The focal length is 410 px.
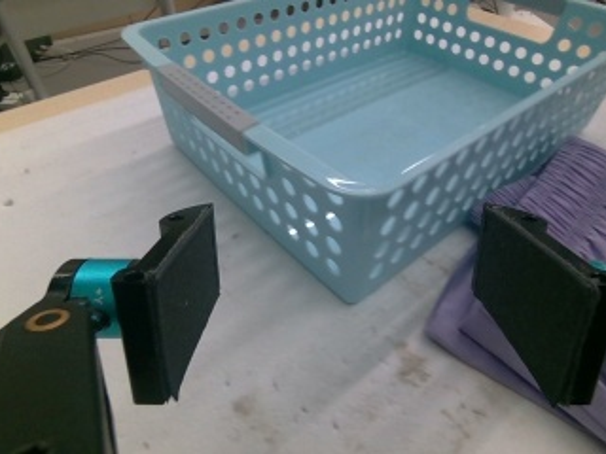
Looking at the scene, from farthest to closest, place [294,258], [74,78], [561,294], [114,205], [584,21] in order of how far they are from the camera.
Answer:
1. [74,78]
2. [584,21]
3. [114,205]
4. [294,258]
5. [561,294]

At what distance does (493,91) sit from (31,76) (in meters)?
1.642

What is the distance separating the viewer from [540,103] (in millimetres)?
203

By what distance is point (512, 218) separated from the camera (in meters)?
0.090

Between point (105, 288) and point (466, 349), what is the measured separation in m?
0.164

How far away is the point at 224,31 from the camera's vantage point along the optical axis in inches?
11.79

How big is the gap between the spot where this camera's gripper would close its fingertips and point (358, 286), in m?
0.092

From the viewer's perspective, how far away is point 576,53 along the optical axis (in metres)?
0.314

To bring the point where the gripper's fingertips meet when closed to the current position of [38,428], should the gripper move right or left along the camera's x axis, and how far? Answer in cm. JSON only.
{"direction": "left", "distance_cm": 4.1}

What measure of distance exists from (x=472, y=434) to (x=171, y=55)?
10.90 inches

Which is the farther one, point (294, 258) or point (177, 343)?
point (294, 258)

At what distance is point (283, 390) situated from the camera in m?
0.178

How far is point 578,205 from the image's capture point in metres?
0.225

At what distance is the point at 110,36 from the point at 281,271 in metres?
2.418

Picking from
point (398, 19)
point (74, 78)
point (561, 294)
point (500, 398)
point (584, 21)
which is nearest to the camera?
point (561, 294)

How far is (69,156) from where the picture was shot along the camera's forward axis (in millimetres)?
299

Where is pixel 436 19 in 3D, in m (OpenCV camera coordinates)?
(0.129, -0.201, 0.393)

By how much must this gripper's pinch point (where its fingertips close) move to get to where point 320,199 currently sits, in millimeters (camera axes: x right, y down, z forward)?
(-4, -14, 61)

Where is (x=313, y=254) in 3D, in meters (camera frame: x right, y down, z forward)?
(0.005, 0.014, 0.208)

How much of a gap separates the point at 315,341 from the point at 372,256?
0.162 feet

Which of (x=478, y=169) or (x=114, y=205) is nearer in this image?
(x=478, y=169)

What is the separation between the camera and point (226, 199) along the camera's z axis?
0.266m

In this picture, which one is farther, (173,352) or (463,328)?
(463,328)

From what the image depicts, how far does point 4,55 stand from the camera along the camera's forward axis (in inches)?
72.14

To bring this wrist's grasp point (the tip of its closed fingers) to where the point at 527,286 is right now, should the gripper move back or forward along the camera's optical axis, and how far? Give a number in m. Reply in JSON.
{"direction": "back", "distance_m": 0.028}

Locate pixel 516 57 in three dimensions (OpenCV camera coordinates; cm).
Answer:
(18.2, -14.5, 34.6)

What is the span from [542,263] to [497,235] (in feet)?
0.051
